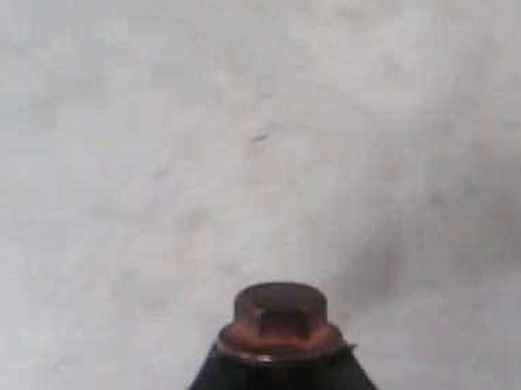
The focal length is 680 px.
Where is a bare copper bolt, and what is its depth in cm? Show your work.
Position in the image: (279, 325)
Edges: (222, 331), (327, 315)
Span in pixels = √((327 - 222)² + (331 - 315)²) = 106 px
Real span ≈ 1.7 cm
Distance from the camera = focal length × real span / span in pixels = 680 × 1.7 / 106 = 10.9 cm
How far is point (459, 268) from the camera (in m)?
0.158
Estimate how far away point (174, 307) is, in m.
0.163
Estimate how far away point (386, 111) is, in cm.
15.6
